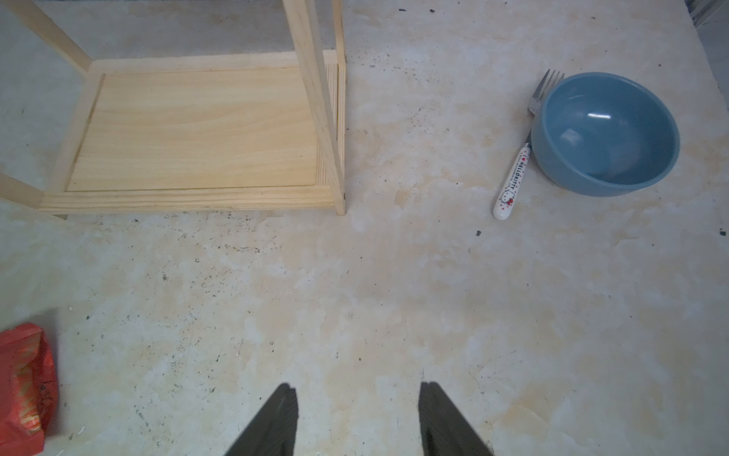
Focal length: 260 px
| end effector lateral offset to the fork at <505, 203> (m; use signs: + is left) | -0.139 |
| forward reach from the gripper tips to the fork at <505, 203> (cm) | 17.5 |
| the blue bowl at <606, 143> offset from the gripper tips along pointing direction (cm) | 21.5 |
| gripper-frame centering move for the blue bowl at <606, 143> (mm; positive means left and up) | -249, 56 |
